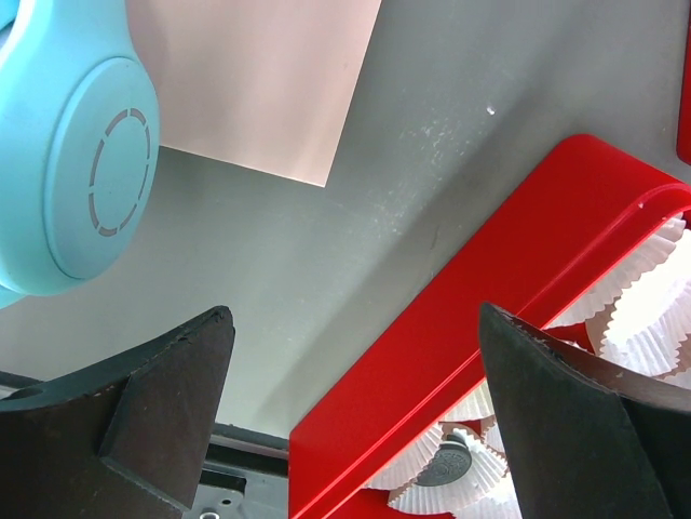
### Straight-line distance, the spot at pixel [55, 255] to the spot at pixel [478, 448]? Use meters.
0.252

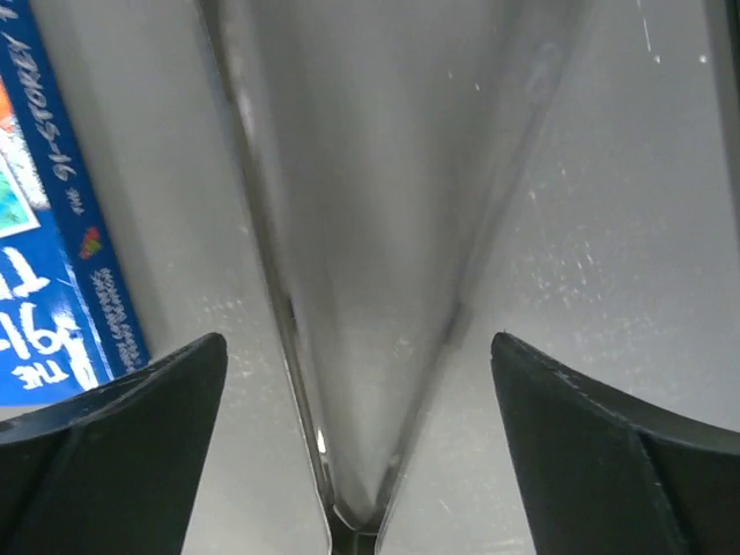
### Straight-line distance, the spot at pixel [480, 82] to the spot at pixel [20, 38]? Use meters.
0.133

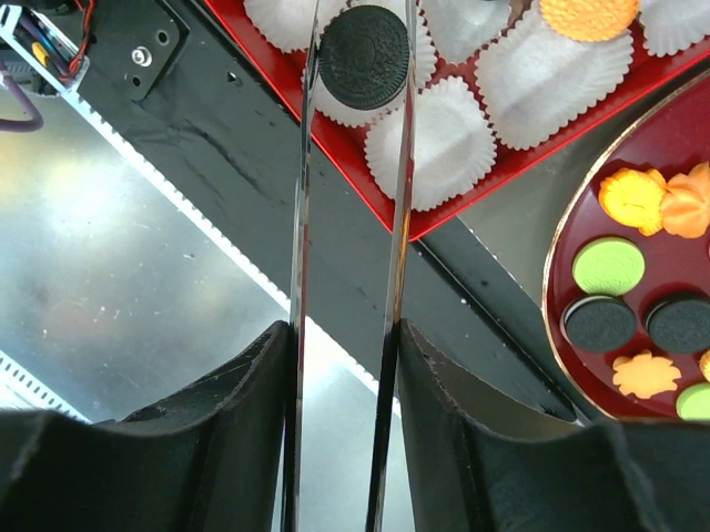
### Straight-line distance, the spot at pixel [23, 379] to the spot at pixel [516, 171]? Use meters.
0.585

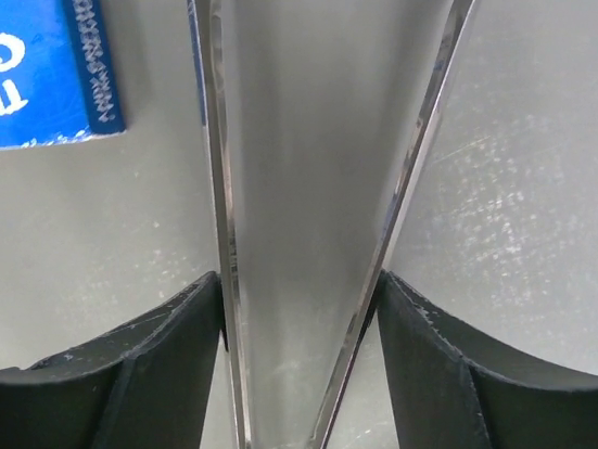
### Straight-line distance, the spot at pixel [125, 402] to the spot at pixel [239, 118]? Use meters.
0.095

